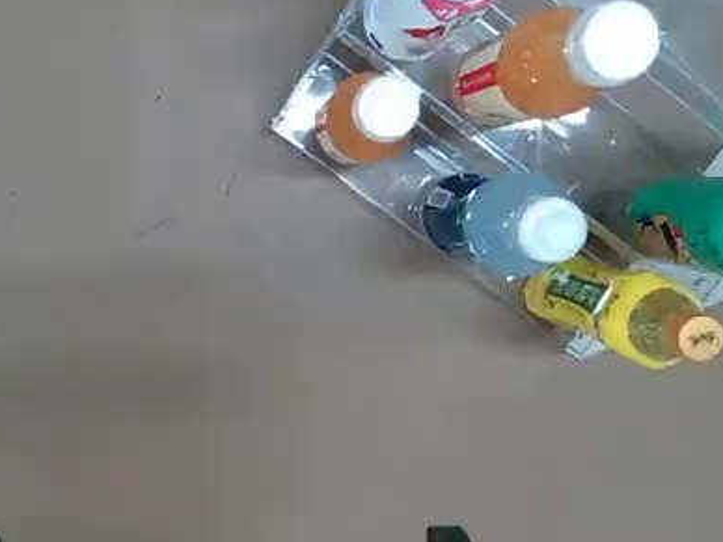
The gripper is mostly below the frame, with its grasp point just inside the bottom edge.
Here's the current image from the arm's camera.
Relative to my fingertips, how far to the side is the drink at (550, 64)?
It comes to 160 mm to the right.
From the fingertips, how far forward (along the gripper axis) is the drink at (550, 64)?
242 mm.
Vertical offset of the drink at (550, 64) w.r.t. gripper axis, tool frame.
Around 142 mm up, I think.
